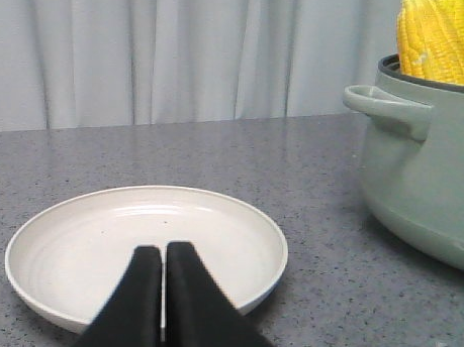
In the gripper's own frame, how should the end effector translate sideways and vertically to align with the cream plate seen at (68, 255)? Left 68 millimeters; down 143 millimeters.
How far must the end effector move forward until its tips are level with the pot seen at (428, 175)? 209 millimeters.
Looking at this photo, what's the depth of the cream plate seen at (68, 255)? 384 millimeters.
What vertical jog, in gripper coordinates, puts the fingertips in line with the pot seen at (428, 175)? Down 68 millimeters.
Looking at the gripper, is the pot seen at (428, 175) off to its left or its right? Right.
